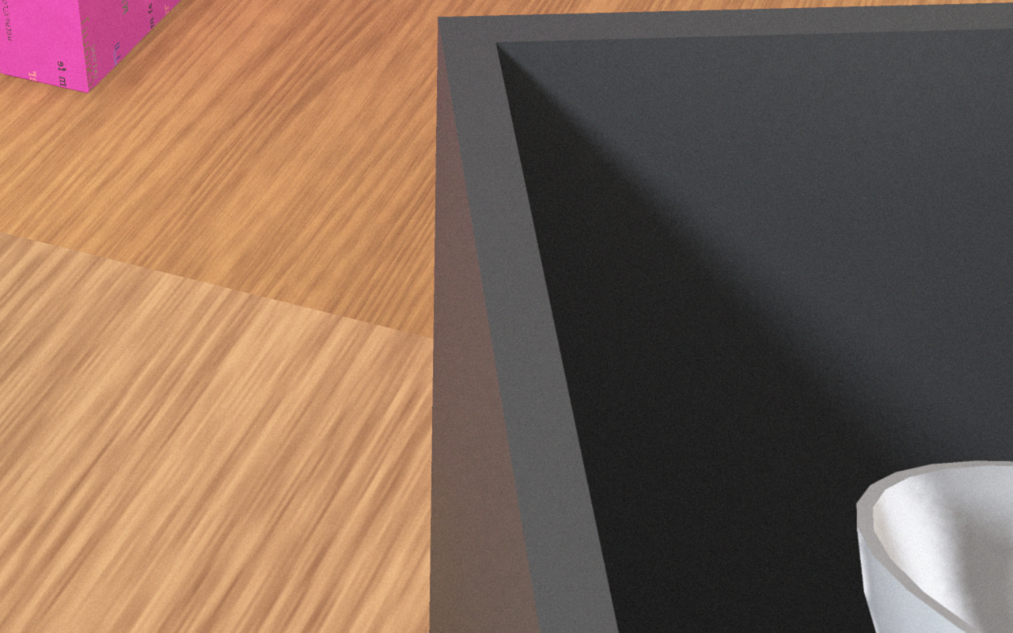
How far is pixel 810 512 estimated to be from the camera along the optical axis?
544 millimetres

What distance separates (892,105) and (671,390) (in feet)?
0.324

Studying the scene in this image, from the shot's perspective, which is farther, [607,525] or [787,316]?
[607,525]

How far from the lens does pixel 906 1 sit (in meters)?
2.272

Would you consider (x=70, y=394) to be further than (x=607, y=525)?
Yes

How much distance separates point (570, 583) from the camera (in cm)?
30.6

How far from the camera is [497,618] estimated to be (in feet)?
1.194

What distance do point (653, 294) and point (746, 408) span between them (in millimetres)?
50

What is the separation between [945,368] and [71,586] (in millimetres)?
276

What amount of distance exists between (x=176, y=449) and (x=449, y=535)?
197mm

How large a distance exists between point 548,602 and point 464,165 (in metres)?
0.123

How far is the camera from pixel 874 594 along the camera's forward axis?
32.7cm

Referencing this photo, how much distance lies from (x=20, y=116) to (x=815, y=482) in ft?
5.280

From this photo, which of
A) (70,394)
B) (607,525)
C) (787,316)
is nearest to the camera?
(787,316)

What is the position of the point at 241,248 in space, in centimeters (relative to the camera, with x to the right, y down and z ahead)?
(-25.4, -6.6, 184.4)

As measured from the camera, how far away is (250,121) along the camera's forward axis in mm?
2019

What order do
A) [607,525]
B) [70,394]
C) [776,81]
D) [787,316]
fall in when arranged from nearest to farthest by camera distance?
[776,81], [787,316], [607,525], [70,394]

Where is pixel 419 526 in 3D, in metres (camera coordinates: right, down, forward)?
(-0.028, 0.068, 0.625)

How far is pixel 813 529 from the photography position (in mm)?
549

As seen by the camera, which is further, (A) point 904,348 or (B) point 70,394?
(B) point 70,394

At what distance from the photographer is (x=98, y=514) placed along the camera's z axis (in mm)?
624

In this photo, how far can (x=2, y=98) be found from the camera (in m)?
2.037

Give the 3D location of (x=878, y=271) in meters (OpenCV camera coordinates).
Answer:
(0.095, -0.012, 0.492)
